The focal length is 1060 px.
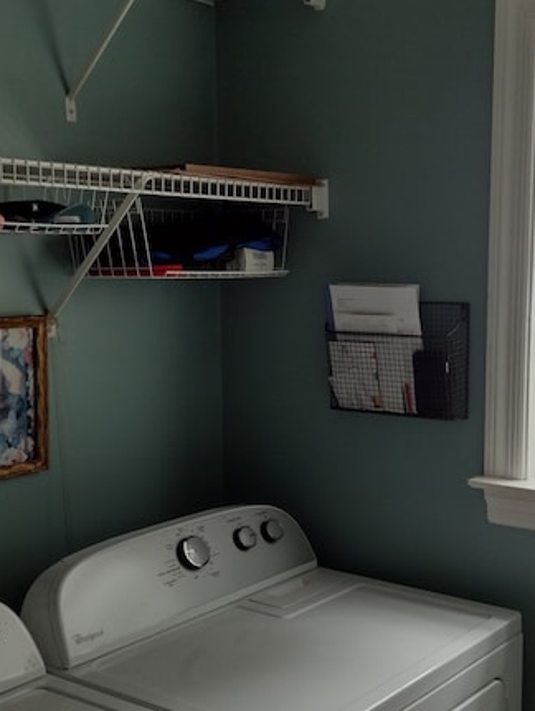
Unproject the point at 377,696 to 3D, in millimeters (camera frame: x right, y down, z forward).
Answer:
(176, 550, 1680)

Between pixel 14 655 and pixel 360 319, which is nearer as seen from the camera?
pixel 14 655

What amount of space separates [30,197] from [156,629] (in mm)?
870

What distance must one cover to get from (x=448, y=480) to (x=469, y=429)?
5.0 inches

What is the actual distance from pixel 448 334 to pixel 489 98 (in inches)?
18.7

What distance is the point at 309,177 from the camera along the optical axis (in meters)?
2.36

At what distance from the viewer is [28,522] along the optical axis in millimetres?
2148

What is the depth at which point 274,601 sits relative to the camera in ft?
7.11

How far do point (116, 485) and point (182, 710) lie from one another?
0.75m

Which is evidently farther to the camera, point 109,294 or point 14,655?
point 109,294

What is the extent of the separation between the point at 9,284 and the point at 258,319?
65cm

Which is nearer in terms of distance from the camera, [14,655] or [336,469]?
[14,655]

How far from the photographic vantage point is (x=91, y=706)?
5.55ft

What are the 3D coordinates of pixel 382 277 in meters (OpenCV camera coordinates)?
(0.25, -0.17, 2.30)

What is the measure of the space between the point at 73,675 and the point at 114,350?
753 mm

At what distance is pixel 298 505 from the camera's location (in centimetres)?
250

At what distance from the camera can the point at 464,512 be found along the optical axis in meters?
2.21

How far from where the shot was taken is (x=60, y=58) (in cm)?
217

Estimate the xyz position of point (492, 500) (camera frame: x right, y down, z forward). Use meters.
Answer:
(0.46, 0.30, 2.14)

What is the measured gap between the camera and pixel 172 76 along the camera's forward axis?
2.44m

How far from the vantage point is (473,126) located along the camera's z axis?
213 centimetres
